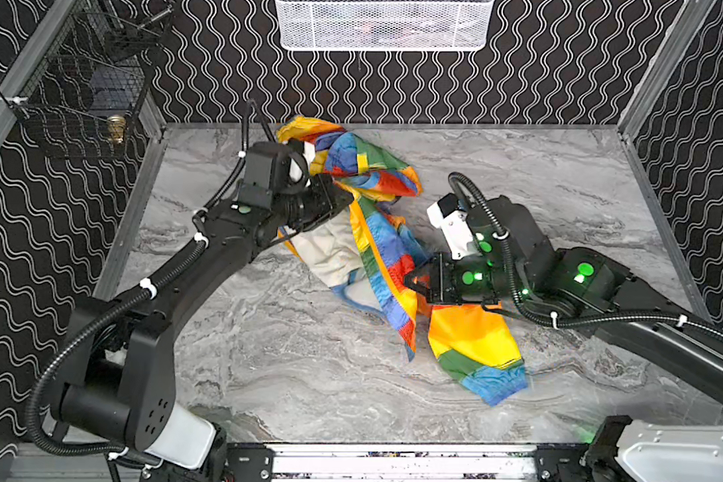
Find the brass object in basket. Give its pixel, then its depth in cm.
(116, 121), 82.4 cm
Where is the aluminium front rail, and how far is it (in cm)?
(345, 480), 76.2 cm
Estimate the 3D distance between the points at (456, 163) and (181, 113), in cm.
68.6
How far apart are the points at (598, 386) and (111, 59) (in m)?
1.050
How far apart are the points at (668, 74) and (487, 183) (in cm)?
47.0
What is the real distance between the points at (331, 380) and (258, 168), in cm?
41.0
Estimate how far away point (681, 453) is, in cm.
55.9
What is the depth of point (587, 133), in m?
1.213
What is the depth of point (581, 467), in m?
0.754
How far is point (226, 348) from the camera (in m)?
0.883
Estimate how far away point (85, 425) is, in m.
0.442
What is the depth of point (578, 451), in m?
0.770
